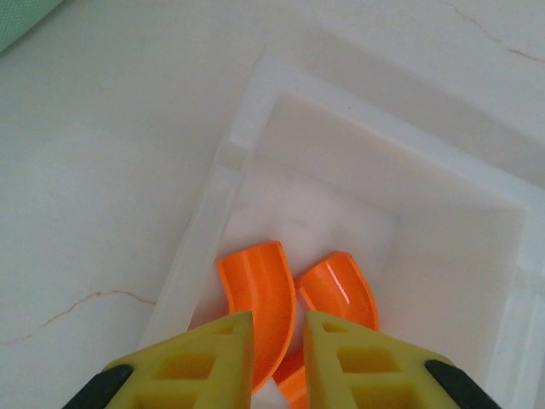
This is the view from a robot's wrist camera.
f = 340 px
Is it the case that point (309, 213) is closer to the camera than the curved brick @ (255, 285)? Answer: no
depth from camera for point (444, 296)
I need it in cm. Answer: approximately 14.2 cm
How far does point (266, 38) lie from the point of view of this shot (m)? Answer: approximately 0.184 m
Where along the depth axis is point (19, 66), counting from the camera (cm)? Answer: approximately 15.5 cm
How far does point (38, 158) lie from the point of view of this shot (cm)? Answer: approximately 15.4 cm
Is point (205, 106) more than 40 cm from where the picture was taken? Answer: no
